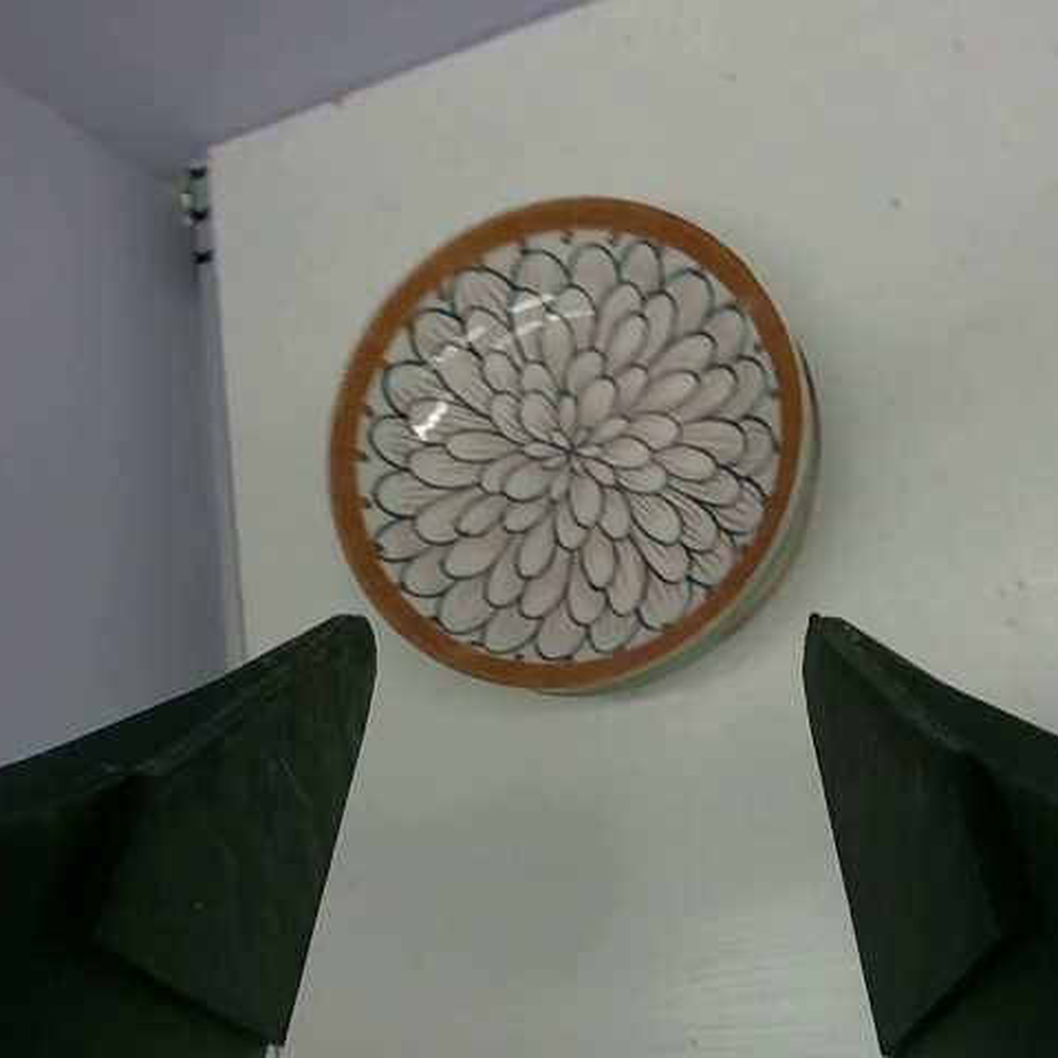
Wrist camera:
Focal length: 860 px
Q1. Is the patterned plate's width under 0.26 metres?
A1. yes

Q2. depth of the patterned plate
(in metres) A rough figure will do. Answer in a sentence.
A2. From where the picture was taken, the patterned plate is about 0.36 metres away.

